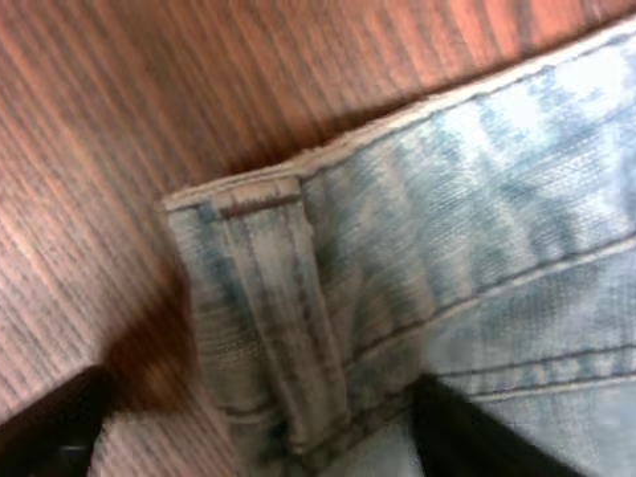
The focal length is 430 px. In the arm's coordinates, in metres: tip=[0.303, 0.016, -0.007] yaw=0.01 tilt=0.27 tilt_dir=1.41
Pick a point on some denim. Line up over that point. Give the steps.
Denim: pixel (455, 247)
Where the gripper would land: (256, 391)
Error right in the image: about 0.042 m
Error up in the image: about 0.033 m
Image right, in the arm's axes = (cos(yaw), sin(yaw)) = (cos(0.01), sin(0.01)) = (1.000, 0.010)
Image up, in the arm's axes = (-sin(yaw), cos(yaw)) = (-0.010, 1.000)
Move = error right * image right + error up * image up = 0.042 * (1.000, 0.010) + 0.033 * (-0.010, 1.000) = (0.042, 0.033) m
New position = tip + move = (0.303, 0.016) + (0.042, 0.033) = (0.345, 0.049) m
Distance to move = sqrt(0.042^2 + 0.033^2) = 0.053 m
Lined up already (within 0.02 m)? 0.053 >= 0.02, so no
